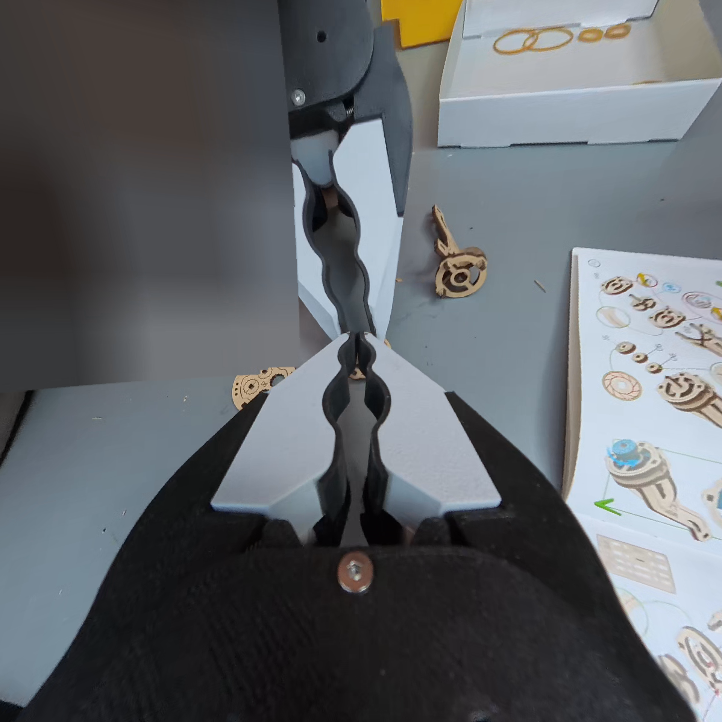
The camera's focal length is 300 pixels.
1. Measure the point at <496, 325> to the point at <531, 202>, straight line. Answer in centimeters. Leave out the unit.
10.5
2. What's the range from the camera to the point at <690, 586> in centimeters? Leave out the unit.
11.3
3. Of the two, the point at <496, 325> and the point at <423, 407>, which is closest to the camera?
point at <423, 407>
